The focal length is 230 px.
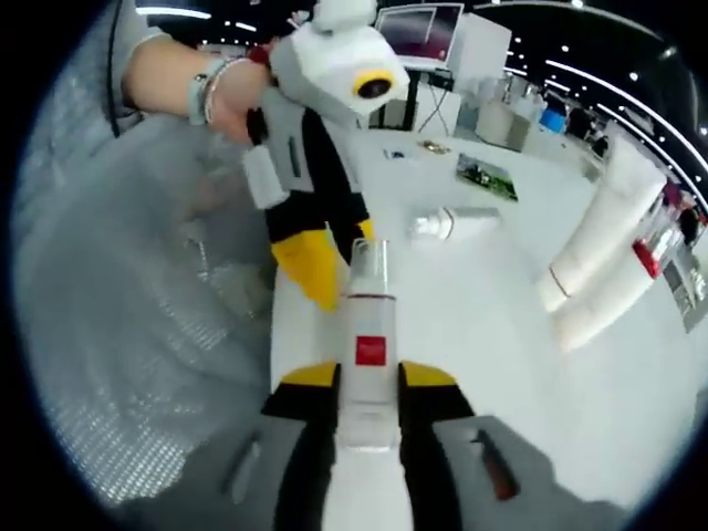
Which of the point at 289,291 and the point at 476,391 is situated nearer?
the point at 476,391

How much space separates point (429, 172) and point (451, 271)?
215 mm

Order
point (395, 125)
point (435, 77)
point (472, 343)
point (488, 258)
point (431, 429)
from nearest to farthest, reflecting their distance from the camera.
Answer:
point (431, 429), point (472, 343), point (488, 258), point (395, 125), point (435, 77)

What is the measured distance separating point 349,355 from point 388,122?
220.8 centimetres

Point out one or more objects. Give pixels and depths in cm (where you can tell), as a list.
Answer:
- grey mesh fabric (122, 332)
- red square label (368, 352): 10.8 cm

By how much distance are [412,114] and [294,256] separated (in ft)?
2.75

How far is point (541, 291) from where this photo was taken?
19.6cm

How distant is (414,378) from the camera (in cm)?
8.9

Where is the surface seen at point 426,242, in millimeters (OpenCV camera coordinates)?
(64, -19, 242)

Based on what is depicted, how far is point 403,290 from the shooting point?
200 mm

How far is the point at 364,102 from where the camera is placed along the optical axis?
0.409ft

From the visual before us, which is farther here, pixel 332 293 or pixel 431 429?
pixel 332 293

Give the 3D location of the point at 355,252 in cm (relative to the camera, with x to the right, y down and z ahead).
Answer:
(-0.6, -0.5, 14.2)

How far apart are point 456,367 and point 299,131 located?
7.62 inches

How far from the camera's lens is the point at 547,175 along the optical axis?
0.49 metres

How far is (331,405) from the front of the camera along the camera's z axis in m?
0.07

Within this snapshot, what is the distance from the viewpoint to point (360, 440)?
0.278ft

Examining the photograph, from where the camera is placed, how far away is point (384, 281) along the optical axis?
0.13m
